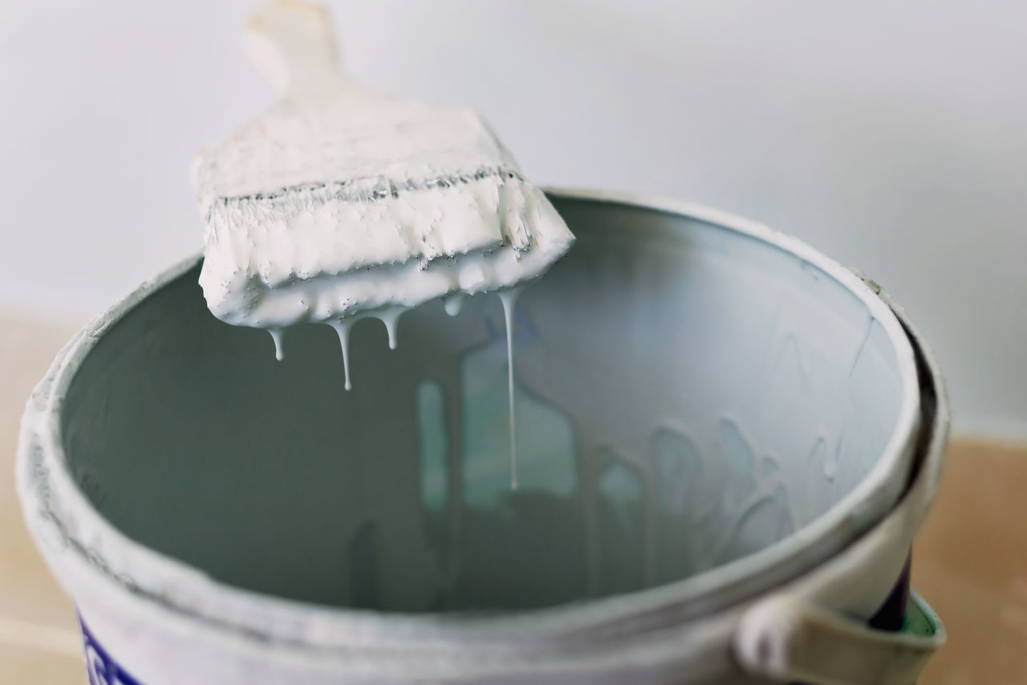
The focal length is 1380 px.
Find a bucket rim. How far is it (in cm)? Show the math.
Location: (356, 626)
Edges: (42, 546), (905, 472)
Size in the image = √((905 − 42)² + (546 − 472)²) = 866 px
Physical size ≈ 25.0 cm
Depth = focal length × physical size ÷ size in the image = 1380 × 25.0 ÷ 866 = 39.8 cm
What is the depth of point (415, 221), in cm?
51.7
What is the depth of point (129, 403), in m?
0.532
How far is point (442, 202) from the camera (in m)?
0.521
